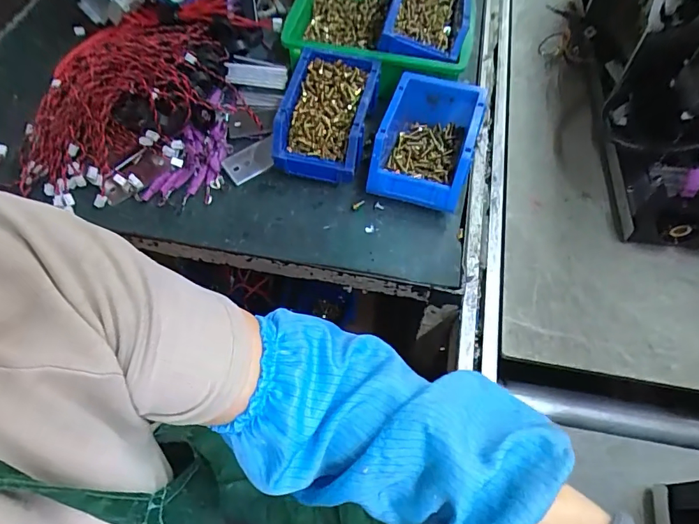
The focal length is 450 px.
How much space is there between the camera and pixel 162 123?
0.55 m

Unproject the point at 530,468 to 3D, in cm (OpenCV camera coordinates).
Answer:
(10.2, 11.6, 25.2)

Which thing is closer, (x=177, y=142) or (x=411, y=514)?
(x=411, y=514)

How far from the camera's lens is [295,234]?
52.6cm

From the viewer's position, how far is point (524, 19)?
85.3 centimetres

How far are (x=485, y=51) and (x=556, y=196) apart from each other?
0.30 meters

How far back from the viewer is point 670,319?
0.49 meters

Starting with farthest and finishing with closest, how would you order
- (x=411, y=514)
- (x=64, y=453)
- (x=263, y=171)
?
(x=263, y=171), (x=411, y=514), (x=64, y=453)

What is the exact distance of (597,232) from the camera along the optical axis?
1.790ft

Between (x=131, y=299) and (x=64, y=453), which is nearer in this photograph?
(x=64, y=453)

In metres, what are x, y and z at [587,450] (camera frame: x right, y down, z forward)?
(0.230, 0.182, 0.434)

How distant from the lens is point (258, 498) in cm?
44.2

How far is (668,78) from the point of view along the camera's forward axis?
55.4cm

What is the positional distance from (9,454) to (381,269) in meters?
0.38

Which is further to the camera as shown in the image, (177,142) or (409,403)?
(177,142)

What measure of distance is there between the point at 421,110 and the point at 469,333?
0.976ft

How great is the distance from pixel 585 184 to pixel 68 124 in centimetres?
63.8

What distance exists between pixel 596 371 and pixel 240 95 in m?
0.55

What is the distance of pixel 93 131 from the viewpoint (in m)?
0.53

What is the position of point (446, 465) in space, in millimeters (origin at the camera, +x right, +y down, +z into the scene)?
(53, 113, 248)

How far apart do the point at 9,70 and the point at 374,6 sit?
55.3cm

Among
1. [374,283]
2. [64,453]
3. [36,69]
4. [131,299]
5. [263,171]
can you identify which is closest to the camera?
[64,453]

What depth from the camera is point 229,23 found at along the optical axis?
2.166ft
